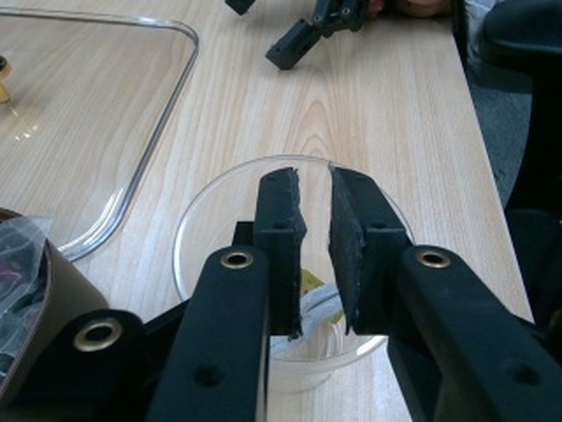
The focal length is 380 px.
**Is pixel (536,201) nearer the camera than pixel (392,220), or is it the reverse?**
pixel (392,220)

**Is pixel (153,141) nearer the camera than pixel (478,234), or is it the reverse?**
pixel (478,234)

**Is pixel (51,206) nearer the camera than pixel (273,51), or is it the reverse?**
pixel (51,206)

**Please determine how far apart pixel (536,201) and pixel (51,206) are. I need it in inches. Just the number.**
17.7

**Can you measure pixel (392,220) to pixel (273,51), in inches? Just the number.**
9.7

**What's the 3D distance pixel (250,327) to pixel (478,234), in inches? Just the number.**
8.1

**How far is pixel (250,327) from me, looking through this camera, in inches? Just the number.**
2.4

